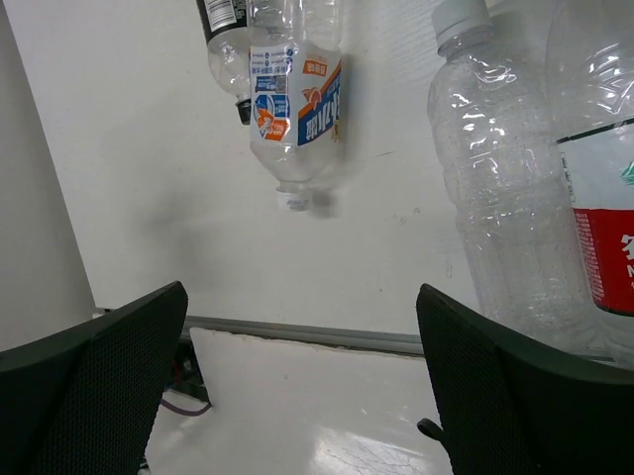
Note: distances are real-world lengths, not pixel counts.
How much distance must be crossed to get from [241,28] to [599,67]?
25.3 centimetres

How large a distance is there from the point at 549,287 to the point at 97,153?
67.4 cm

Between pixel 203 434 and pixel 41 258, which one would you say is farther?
pixel 41 258

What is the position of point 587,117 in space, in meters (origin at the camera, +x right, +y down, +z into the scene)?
(0.129, -0.060, 0.182)

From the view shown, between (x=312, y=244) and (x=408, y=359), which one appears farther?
(x=312, y=244)

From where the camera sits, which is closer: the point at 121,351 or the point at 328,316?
the point at 121,351

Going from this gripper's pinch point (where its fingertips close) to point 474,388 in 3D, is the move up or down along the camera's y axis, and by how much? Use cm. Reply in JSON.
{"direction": "down", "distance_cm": 1.9}

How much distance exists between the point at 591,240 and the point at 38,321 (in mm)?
947

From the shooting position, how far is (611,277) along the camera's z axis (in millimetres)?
185

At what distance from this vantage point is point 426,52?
0.27 m

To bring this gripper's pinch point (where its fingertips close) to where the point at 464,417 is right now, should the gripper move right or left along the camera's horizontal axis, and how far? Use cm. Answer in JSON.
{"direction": "right", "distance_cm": 4.4}

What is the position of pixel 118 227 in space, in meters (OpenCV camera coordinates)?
(-0.341, -0.028, 0.661)

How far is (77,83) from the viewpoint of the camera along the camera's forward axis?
24.63 inches

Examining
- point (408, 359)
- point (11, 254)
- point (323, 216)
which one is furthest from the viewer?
point (11, 254)

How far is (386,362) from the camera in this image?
0.36 m

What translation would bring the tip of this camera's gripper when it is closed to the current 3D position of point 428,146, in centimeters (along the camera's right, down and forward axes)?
(8.8, -8.8, 13.7)

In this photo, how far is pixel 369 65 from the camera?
299 millimetres

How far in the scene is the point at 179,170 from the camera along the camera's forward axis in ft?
1.64

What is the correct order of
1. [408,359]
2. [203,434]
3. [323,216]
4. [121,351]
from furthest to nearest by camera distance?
[203,434], [323,216], [408,359], [121,351]

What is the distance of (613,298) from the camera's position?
7.40 inches

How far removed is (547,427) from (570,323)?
0.760ft

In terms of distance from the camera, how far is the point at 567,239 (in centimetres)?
24.4

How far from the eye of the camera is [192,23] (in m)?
0.41

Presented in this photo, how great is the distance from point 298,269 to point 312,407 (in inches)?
6.47

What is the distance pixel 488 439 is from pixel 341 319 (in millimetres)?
303

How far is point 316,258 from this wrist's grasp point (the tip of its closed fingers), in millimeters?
237

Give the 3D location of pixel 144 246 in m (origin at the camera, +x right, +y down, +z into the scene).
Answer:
(-0.276, 0.005, 0.617)
